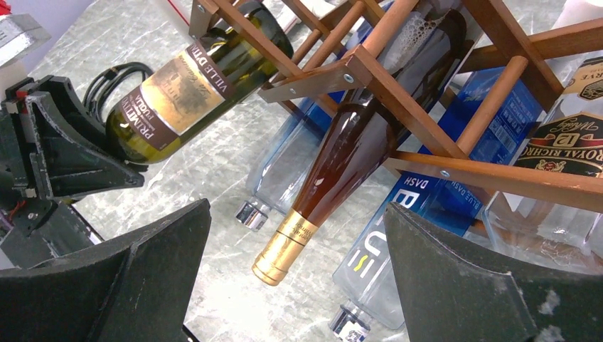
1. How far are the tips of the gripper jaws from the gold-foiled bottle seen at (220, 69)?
My estimate: 19.9 centimeters.
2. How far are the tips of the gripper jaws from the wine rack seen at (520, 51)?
My estimate: 22.1 centimeters.
